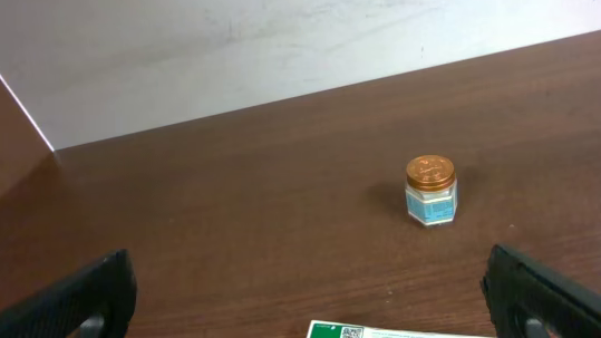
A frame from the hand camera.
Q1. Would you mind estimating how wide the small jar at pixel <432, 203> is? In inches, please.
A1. 1.6 in

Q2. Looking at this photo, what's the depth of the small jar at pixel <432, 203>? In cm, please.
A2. 30.3 cm

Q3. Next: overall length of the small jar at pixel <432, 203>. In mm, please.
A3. 61 mm

